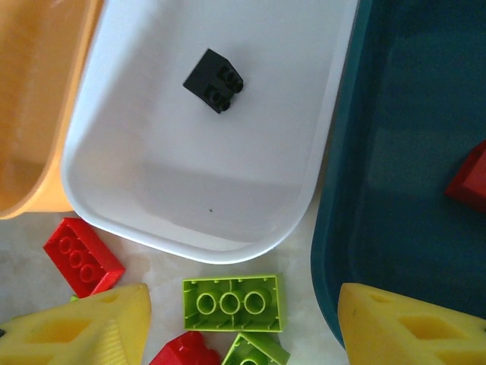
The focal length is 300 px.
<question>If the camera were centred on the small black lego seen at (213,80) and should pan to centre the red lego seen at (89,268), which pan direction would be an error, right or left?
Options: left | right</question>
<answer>right</answer>
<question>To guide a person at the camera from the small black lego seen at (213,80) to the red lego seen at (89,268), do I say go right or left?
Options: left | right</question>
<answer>left</answer>
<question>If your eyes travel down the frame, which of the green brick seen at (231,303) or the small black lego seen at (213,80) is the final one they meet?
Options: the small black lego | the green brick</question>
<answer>the green brick</answer>
